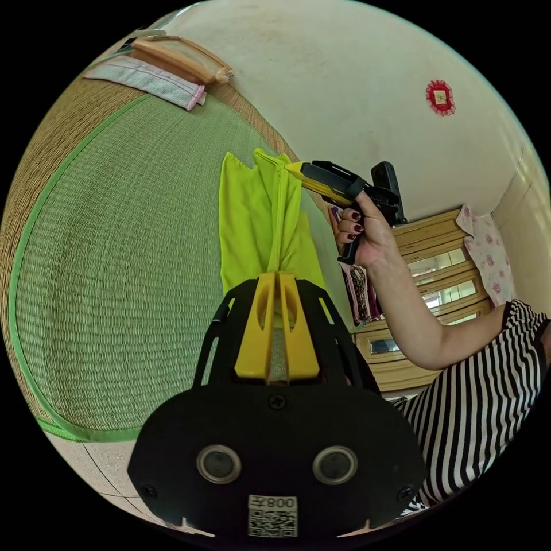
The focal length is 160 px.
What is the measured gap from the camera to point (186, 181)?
20.6 centimetres

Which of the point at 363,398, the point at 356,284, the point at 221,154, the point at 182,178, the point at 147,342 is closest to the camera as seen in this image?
the point at 363,398

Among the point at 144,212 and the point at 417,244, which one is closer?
the point at 144,212

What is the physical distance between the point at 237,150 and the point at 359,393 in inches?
20.38

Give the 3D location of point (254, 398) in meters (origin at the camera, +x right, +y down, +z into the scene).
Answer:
(-0.008, 0.042, 0.048)

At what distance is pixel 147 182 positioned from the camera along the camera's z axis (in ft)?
0.488

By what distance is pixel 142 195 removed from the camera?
0.468 ft

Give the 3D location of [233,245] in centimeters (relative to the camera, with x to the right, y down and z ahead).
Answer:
(-7.1, -5.8, 25.4)

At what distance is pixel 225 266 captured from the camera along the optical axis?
23.1 centimetres

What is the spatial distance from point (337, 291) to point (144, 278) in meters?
0.855

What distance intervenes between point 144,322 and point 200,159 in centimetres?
29.6

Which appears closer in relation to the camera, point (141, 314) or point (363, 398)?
point (363, 398)

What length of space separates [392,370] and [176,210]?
2338 mm

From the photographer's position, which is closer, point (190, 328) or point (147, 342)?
point (147, 342)

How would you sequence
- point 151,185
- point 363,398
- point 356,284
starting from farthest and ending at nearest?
point 356,284 > point 151,185 > point 363,398

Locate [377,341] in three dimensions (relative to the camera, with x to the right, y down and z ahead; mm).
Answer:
(1249, 760, 1698)

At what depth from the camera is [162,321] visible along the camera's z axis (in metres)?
0.144

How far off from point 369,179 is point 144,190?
1475 millimetres

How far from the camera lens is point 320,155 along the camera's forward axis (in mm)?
873

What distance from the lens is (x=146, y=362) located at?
11.4cm

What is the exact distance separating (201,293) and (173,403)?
166 millimetres

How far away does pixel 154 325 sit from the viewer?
0.134m

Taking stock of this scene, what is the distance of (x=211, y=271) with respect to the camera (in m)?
0.217
